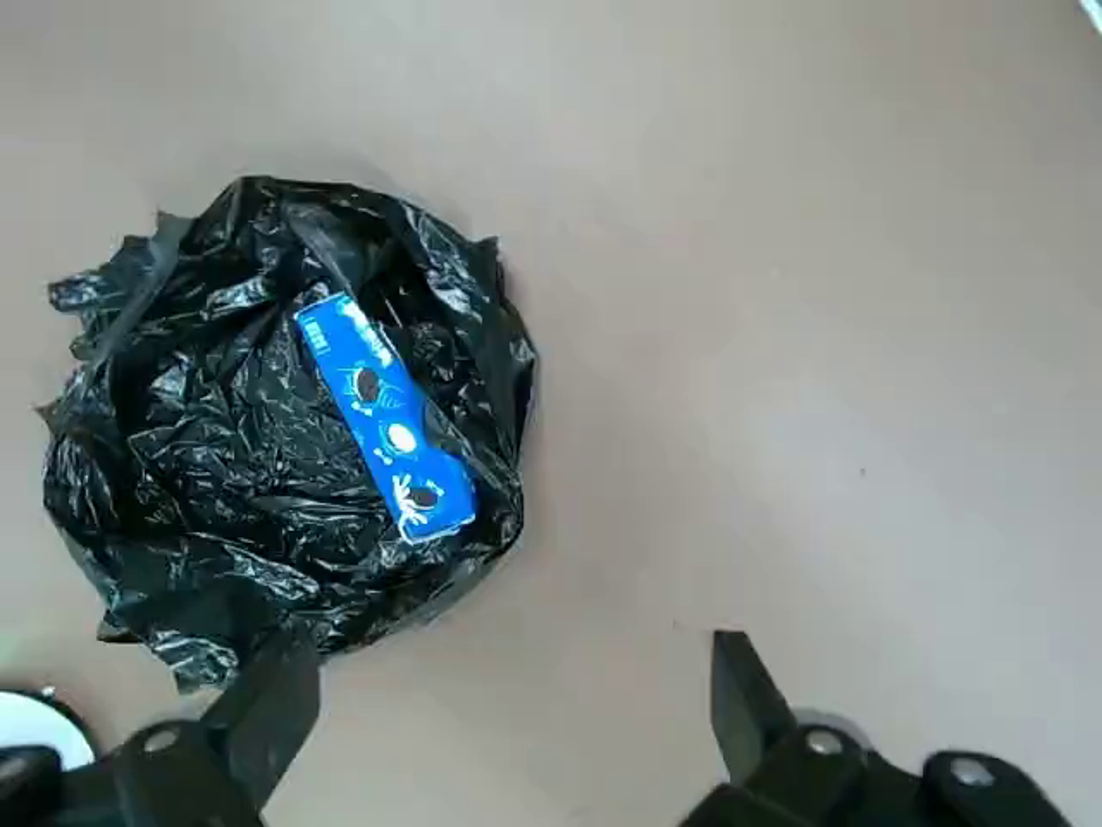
(1) If a lid made to fit the blue packet @ (422,481) were put over the black bag @ (216,503), would it be too small?
Solution: yes
(2) If both were equally far from the lens, would the black bag @ (216,503) block more of the view behind it than the blue packet @ (422,481)?
Solution: yes
